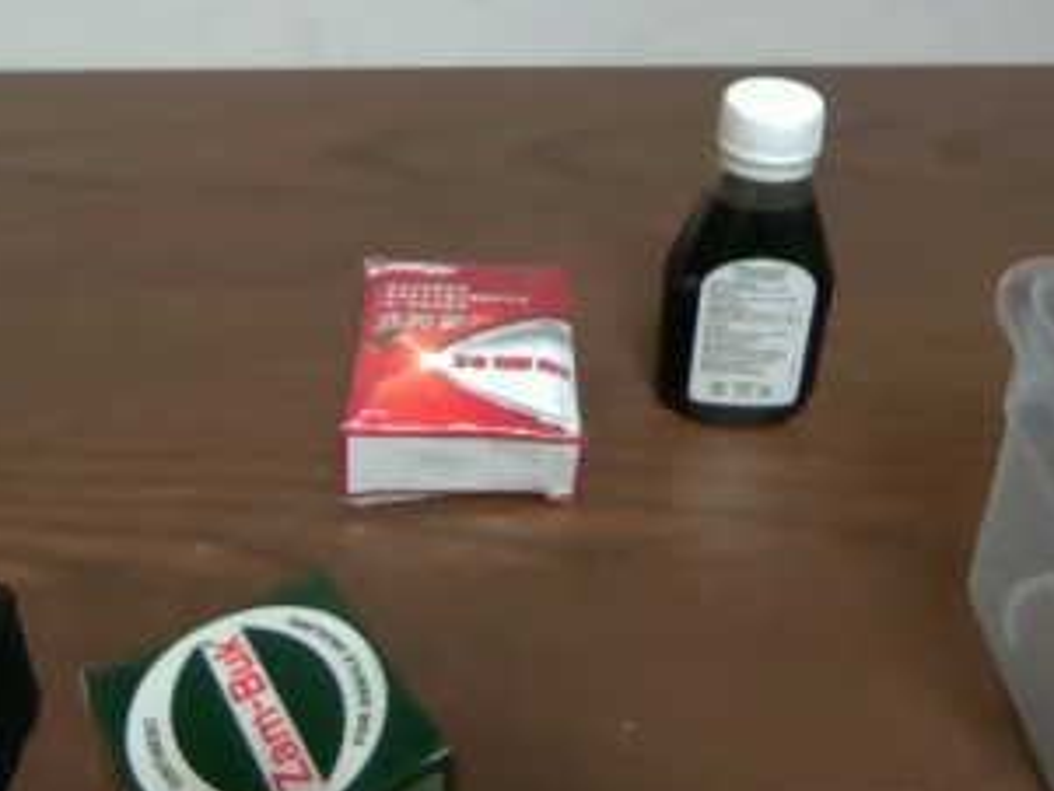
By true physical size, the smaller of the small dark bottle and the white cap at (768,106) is the white cap.
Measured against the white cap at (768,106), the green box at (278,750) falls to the left in the image.
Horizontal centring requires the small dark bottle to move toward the left.
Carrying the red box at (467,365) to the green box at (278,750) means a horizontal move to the left in the frame.
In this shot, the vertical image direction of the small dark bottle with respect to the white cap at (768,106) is down.
